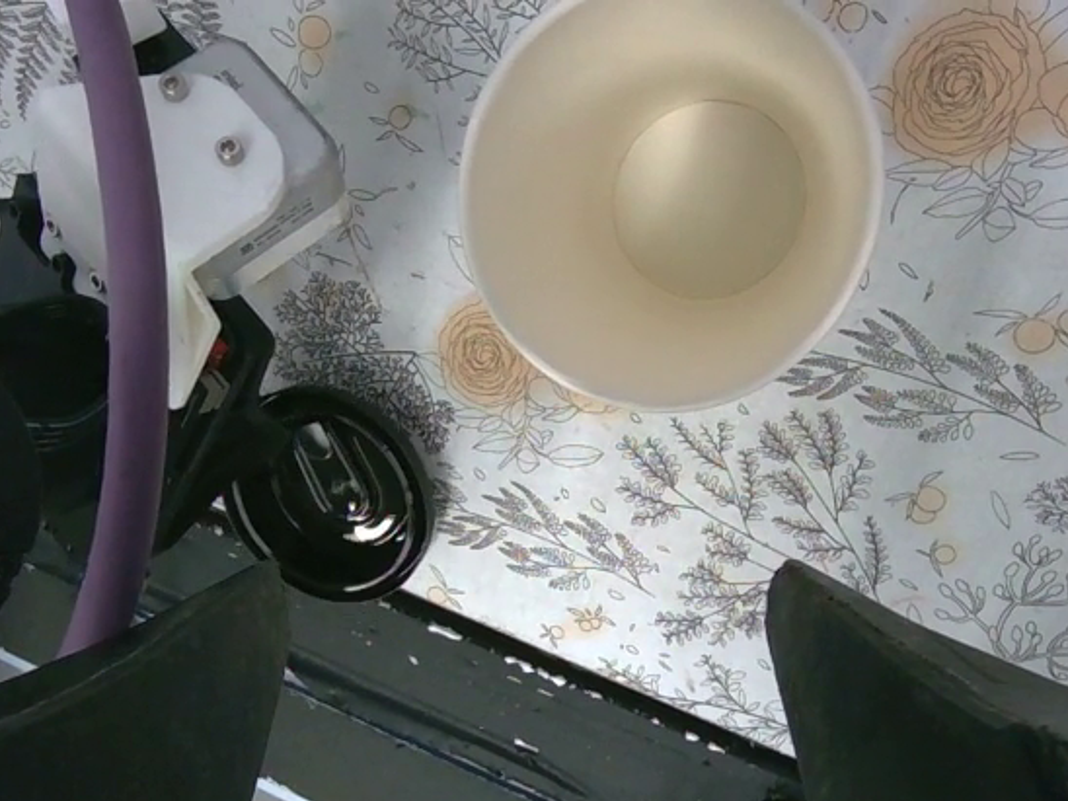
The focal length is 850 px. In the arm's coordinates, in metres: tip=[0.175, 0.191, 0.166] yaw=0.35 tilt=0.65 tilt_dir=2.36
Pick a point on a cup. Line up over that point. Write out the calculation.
Cup: at (675, 166)
Spot straight below the gripper: (672, 398)
Offset right in the image ≈ 0.000 m
Offset up in the image ≈ 0.078 m
Image right, in the arm's axes = (cos(yaw), sin(yaw)) = (cos(0.35), sin(0.35)) = (0.939, 0.343)
Image up, in the arm's axes = (-sin(yaw), cos(yaw)) = (-0.343, 0.939)
Move = offset right * image right + offset up * image up = 0.000 * (0.939, 0.343) + 0.078 * (-0.343, 0.939) = (-0.027, 0.073) m
Target = tip + move = (0.175, 0.191) + (-0.027, 0.073) = (0.148, 0.264) m
Distance to move = sqrt((-0.027)^2 + 0.073^2) = 0.078 m
Lined up before the move (within 0.02 m)? 0.078 >= 0.02, so no
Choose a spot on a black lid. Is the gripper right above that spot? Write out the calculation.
Black lid: at (336, 517)
Spot straight below the gripper: (672, 398)
Offset right in the image ≈ -0.132 m
Offset up in the image ≈ -0.053 m
Image right, in the arm's axes = (cos(yaw), sin(yaw)) = (cos(0.35), sin(0.35)) = (0.939, 0.343)
Image up, in the arm's axes = (-sin(yaw), cos(yaw)) = (-0.343, 0.939)
Move = offset right * image right + offset up * image up = -0.132 * (0.939, 0.343) + (-0.053) * (-0.343, 0.939) = (-0.106, -0.095) m
Target = tip + move = (0.175, 0.191) + (-0.106, -0.095) = (0.069, 0.096) m
Distance to move = sqrt((-0.106)^2 + (-0.095)^2) = 0.142 m
Lined up (within 0.02 m)? 0.142 >= 0.02, so no
